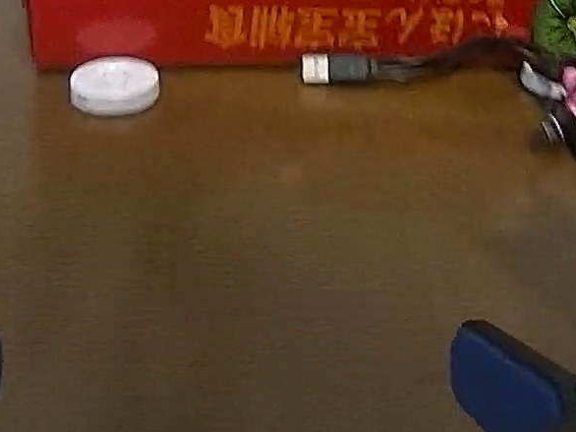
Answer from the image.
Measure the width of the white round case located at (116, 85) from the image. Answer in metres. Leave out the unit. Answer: 0.04
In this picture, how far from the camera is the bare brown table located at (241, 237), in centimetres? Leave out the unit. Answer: 25
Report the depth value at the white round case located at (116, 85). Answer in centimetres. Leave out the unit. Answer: 32
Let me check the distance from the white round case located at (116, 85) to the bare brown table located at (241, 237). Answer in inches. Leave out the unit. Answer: 4
